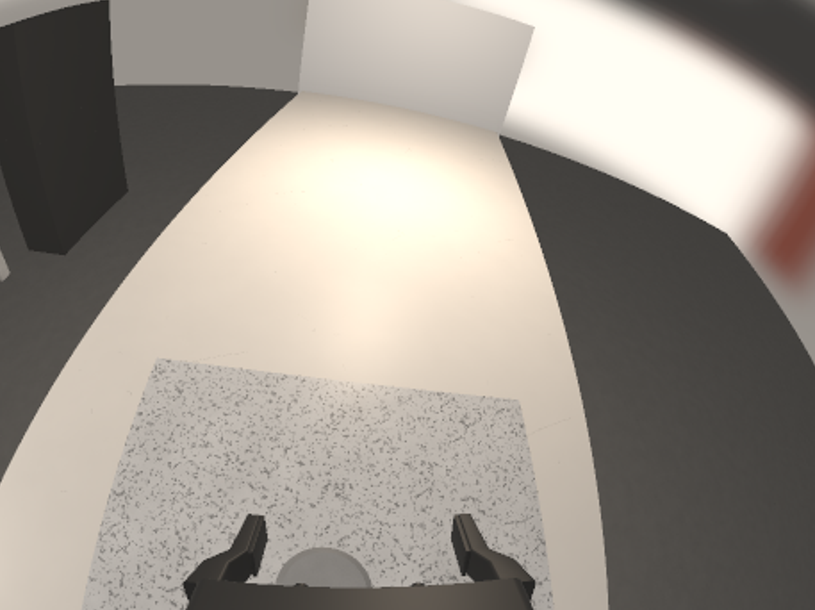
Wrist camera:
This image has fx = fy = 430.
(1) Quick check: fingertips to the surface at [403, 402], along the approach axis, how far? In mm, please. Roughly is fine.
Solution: approx. 284 millimetres
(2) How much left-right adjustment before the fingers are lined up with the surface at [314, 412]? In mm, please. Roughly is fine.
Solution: left 45 millimetres
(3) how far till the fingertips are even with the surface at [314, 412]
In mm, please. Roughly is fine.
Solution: approx. 257 millimetres
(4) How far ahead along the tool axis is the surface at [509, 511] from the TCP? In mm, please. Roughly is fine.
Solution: approx. 192 millimetres
